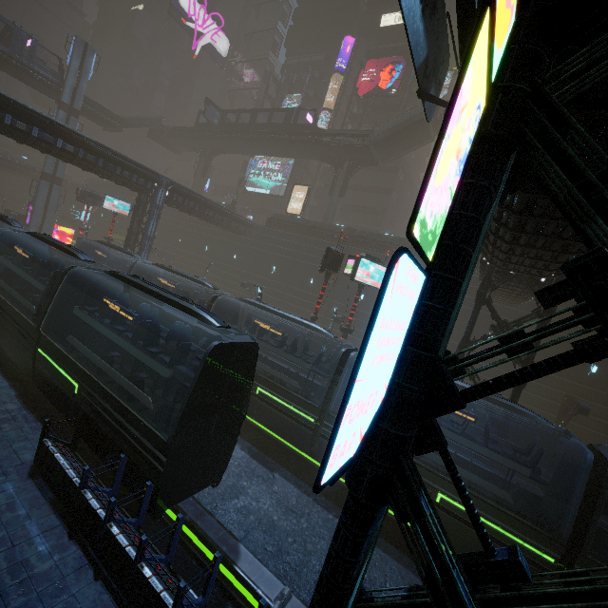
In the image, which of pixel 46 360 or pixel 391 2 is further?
pixel 391 2

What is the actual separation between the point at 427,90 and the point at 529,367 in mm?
9531

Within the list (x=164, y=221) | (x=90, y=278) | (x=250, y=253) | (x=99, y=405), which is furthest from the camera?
(x=164, y=221)

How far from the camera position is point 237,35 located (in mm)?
66062

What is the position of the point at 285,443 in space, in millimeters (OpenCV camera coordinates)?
(-911, 6842, 14945)

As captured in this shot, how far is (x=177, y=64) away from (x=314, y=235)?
2901 inches

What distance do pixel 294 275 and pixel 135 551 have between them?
1194 inches

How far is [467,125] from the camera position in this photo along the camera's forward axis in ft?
6.14

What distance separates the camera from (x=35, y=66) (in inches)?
1420

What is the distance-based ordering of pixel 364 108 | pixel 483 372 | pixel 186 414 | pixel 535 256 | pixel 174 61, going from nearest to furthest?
1. pixel 186 414
2. pixel 535 256
3. pixel 483 372
4. pixel 364 108
5. pixel 174 61

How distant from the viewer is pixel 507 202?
742cm

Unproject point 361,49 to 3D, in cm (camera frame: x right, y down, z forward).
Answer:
(990, -4376, 5234)

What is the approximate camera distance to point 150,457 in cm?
775

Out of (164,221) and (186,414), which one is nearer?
(186,414)

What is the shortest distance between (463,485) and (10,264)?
62.5ft

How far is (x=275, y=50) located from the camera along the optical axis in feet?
206

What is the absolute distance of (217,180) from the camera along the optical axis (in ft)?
213

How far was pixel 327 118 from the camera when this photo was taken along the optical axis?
48.2m

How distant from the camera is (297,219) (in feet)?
120

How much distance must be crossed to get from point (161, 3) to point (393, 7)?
71.9 m

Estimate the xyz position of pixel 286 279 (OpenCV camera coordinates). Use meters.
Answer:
(-2.07, -2.85, 35.81)

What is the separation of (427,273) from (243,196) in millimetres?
57035

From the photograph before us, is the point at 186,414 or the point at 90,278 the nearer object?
the point at 186,414
